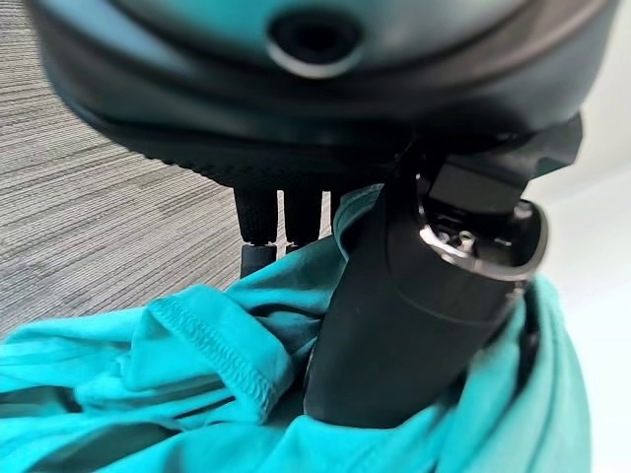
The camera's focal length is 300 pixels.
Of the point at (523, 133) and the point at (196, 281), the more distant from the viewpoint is the point at (196, 281).
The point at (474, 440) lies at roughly 7 centimeters from the camera.
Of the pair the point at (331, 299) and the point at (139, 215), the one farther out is the point at (139, 215).
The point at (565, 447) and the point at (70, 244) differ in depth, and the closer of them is the point at (565, 447).
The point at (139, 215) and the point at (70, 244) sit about 11 centimeters from each other.
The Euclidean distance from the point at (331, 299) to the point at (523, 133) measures 6 centimeters.
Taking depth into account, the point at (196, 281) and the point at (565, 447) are 61 centimeters apart.
